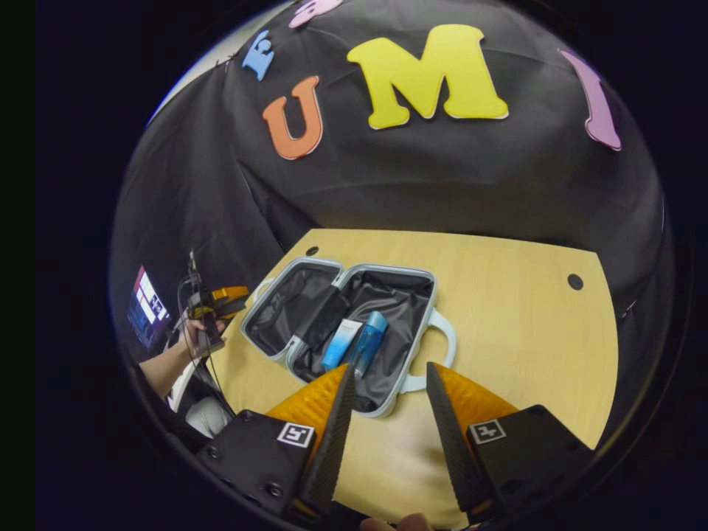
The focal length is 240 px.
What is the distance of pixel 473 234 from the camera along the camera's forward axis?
67.2cm

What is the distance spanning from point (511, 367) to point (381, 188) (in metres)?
0.64

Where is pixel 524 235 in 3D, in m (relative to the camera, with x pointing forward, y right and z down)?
(0.583, 0.496, -0.115)

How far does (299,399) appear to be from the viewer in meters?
0.10

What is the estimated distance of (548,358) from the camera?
0.31m

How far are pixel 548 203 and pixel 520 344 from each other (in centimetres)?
43.8

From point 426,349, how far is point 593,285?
1.474 feet

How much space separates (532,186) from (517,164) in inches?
3.20

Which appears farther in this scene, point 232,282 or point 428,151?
point 232,282

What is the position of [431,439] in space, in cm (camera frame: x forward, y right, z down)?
(29.1, 12.1, 33.4)

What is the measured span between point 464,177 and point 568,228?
355 mm

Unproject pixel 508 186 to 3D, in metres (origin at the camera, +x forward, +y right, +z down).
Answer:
(0.508, 0.390, -0.249)

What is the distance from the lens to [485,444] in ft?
0.16

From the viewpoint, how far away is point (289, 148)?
673mm

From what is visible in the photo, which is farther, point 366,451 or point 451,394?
point 366,451

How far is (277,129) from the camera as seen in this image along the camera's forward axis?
630mm

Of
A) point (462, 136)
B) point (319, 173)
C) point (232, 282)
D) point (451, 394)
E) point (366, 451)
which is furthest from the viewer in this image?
point (232, 282)

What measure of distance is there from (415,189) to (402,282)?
0.33 metres

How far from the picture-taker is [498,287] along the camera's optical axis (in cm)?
48.4

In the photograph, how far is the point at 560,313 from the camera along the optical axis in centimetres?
36.1

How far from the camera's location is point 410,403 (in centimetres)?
35.8

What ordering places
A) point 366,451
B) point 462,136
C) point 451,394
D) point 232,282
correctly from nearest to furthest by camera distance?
1. point 451,394
2. point 366,451
3. point 462,136
4. point 232,282

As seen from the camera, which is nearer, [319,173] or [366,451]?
[366,451]
